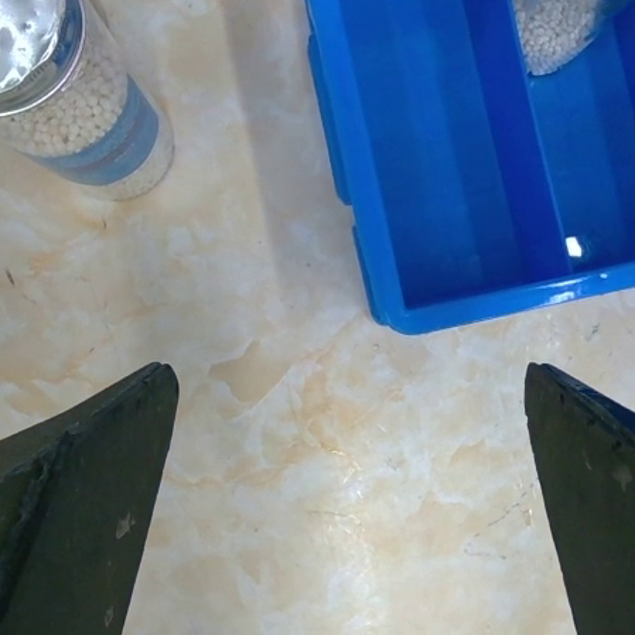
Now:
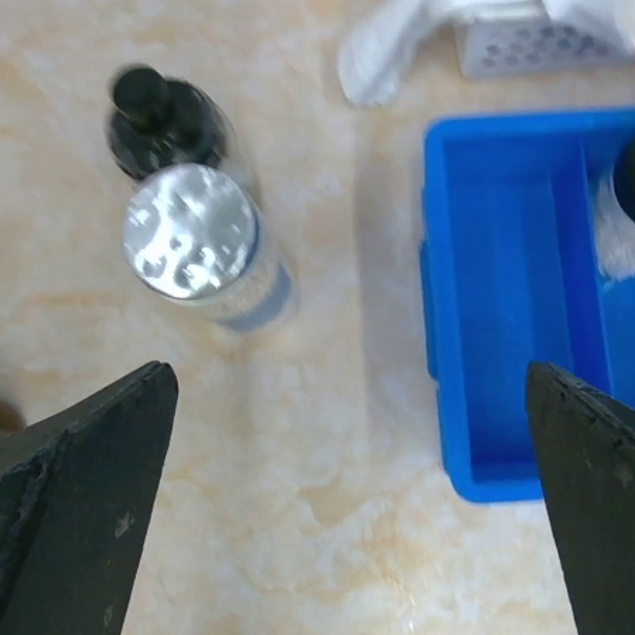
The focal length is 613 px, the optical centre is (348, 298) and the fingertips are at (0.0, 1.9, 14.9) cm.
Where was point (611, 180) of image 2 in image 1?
out of view
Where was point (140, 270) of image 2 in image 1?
out of view
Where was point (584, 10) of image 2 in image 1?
out of view
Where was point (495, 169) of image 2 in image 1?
out of view
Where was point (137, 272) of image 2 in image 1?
out of view
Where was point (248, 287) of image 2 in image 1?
[84, 100]
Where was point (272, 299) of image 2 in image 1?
[131, 131]
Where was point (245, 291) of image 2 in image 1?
[79, 102]
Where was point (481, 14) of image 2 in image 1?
out of view
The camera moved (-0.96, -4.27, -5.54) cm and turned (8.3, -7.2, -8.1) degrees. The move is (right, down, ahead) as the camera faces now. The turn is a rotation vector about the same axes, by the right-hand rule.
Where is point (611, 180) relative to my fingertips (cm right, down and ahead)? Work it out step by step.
In image 1: out of view, so can't triangulate
Depth by eye: about 33.2 cm
Right of the camera: about 14.4 cm
Down from the camera: about -6.5 cm
From the fingertips = (right, down, depth) - fingertips = (14.4, -6.5, 33.2) - (0.0, 1.9, 14.9) = (14.4, -8.4, 18.3) cm
Would closing now pinch that exact spot? no
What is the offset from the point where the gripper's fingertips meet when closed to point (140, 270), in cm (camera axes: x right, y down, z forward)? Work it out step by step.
In image 1: out of view, so can't triangulate
Depth by eye: about 25.0 cm
Right of the camera = (x - centre x) * depth / focal length = (140 - 348) * 25.0 / 613 = -8.5 cm
Down from the camera = (y - centre y) * depth / focal length = (270 - 298) * 25.0 / 613 = -1.1 cm
From the fingertips = (right, down, depth) - fingertips = (-8.5, -1.1, 25.0) - (0.0, 1.9, 14.9) = (-8.5, -3.0, 10.1) cm
Would closing now pinch that exact spot? no
